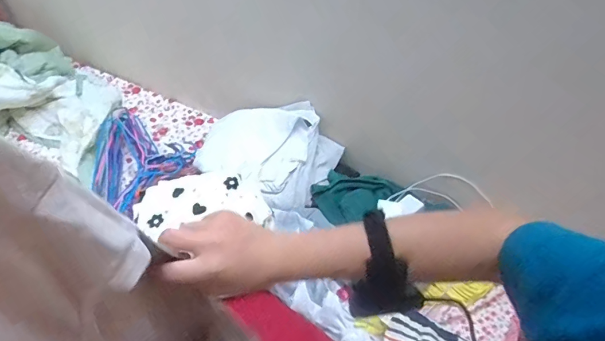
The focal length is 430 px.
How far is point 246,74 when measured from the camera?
3.782 feet

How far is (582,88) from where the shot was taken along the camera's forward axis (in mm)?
515

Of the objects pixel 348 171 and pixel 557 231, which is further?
pixel 348 171

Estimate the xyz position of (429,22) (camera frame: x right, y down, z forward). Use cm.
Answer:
(18.2, -21.4, 62.4)

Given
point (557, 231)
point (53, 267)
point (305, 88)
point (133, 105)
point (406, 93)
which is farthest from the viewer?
point (133, 105)

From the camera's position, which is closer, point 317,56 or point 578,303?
point 578,303

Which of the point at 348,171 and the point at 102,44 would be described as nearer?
the point at 348,171

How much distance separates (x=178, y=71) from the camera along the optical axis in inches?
50.82

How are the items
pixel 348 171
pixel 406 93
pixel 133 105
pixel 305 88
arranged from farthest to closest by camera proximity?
pixel 133 105 > pixel 348 171 > pixel 305 88 > pixel 406 93

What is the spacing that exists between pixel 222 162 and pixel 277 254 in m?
0.626

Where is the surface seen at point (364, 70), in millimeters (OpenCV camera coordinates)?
(123, -199, 862)

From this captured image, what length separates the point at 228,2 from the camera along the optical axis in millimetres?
1063

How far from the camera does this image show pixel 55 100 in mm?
1250

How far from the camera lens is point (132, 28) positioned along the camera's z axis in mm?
1299

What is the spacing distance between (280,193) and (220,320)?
1.604ft

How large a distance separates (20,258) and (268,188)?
76.7cm

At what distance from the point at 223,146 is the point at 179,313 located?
26.92 inches

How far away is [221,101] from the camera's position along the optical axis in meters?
1.253

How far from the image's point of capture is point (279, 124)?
102.1 centimetres

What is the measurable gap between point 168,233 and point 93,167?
0.832m

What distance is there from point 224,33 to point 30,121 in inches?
25.66

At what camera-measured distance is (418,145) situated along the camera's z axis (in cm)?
95.4

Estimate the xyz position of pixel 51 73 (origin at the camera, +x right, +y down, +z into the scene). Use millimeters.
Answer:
(-779, -301, 1272)
